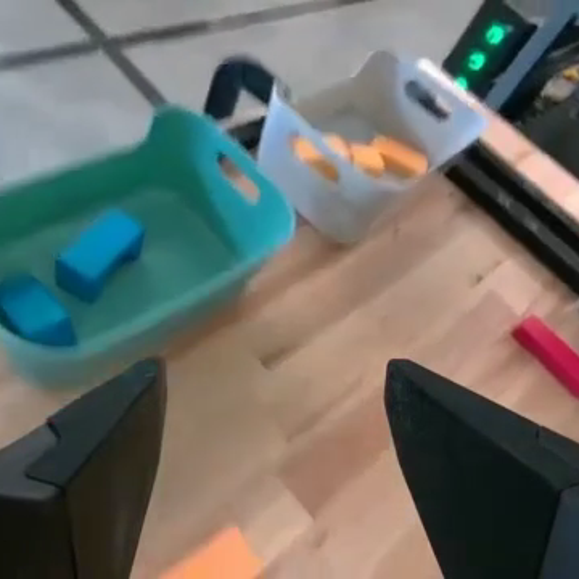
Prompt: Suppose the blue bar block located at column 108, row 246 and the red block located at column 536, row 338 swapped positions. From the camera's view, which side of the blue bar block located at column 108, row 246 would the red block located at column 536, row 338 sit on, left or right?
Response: left

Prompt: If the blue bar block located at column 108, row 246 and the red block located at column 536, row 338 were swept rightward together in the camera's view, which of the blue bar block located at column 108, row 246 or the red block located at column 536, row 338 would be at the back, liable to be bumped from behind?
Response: the blue bar block

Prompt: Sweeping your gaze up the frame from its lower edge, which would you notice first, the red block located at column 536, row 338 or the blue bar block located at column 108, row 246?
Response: the red block

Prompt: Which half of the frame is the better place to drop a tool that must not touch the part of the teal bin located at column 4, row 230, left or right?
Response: right

